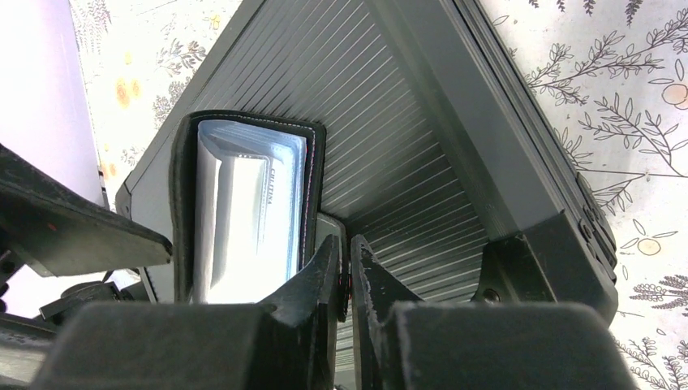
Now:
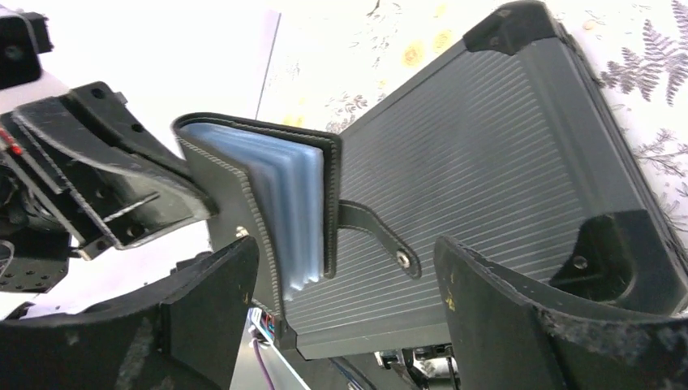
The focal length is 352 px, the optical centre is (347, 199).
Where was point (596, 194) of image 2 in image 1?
[498, 205]
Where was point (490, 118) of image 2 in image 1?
[338, 91]
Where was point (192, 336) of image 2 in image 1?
on the gripper
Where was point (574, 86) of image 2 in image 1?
[443, 29]
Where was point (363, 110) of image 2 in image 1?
[205, 63]
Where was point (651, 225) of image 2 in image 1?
[571, 231]
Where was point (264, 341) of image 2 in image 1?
hidden
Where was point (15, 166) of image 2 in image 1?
out of view
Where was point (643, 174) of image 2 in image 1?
[542, 107]
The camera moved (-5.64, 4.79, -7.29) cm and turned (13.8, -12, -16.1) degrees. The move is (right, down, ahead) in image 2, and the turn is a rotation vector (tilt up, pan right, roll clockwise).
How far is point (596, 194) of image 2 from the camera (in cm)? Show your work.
Same point in image 1: (498, 205)
Lens distortion: small
With the camera's turn undone = (498, 205) rotated by (-13.8, 12, 16.1) degrees = (584, 359)
Parallax in y = 359 − 194 = 165 px
Pixels from centre = 359 − 199 = 160 px
Depth = (focal length × move down − pixels from centre × move ahead) ÷ parallax = (352 × 4.79 − 160 × (-7.29)) ÷ 165 = (1686.08 − (-1166.4)) ÷ 165 = 2852.48 ÷ 165 = 17.3 cm
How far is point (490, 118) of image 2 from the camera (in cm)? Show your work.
Same point in image 1: (338, 91)
Lens distortion: small
With the camera's turn undone = (338, 91) rotated by (-13.8, 12, 16.1) degrees = (429, 189)
Parallax in y = 189 − 118 = 71 px
Pixels from centre = 189 − 199 = -10 px
Depth = (focal length × move down − pixels from centre × move ahead) ÷ parallax = (352 × 4.79 − (-10) × (-7.29)) ÷ 71 = (1686.08 − 72.9) ÷ 71 = 1613.18 ÷ 71 = 22.7 cm
